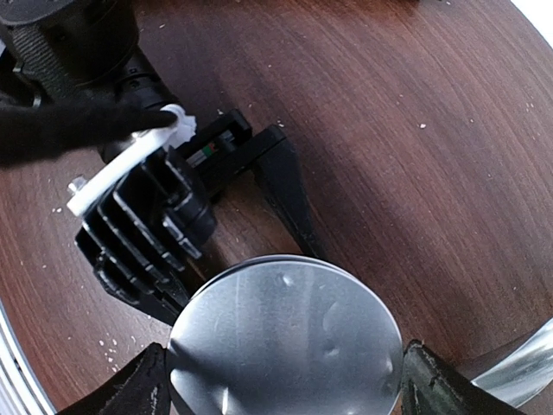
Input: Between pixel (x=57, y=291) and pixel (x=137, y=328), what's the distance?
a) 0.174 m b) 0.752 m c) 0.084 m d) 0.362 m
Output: c) 0.084 m
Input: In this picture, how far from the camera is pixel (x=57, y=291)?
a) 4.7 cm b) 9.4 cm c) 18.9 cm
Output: c) 18.9 cm
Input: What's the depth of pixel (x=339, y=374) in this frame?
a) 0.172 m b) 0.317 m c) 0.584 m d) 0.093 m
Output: d) 0.093 m
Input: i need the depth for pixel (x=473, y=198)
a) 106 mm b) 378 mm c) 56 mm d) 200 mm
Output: d) 200 mm
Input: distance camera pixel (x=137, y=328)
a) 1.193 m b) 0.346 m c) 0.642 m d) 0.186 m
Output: d) 0.186 m
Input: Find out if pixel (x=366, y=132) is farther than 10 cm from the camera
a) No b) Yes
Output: b) Yes
